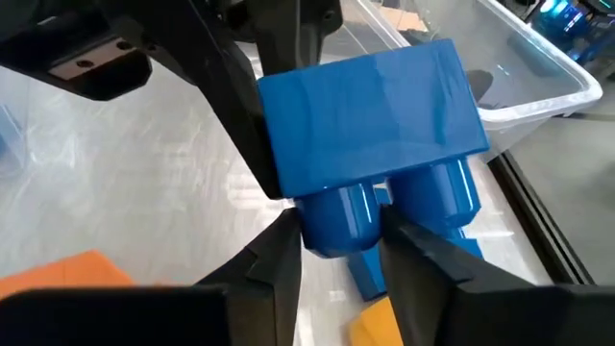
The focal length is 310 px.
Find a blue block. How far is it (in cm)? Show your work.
Pixel: (372, 114)
Edge pixels: (271, 139), (471, 94)
Size in pixels = √((471 - 271)² + (139 - 94)²) = 205 px
True size ≈ 6.2 cm
Depth = focal length × true size / size in pixels = 310 × 6.2 / 205 = 9.4 cm
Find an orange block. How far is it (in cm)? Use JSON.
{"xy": [86, 269], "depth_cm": 21.2}
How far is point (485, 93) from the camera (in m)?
0.456
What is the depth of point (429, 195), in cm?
9.4
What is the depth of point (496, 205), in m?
0.380
